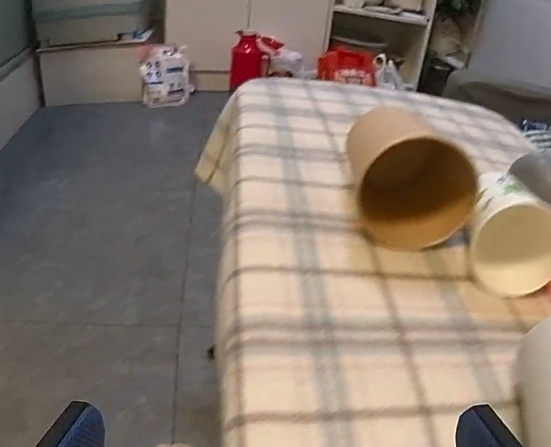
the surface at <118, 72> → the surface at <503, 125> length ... 161 centimeters
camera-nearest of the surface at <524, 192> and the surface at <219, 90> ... the surface at <524, 192>
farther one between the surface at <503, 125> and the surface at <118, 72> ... the surface at <118, 72>
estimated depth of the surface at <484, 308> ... 27 centimeters
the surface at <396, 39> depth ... 204 centimeters
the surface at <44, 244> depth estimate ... 103 centimeters
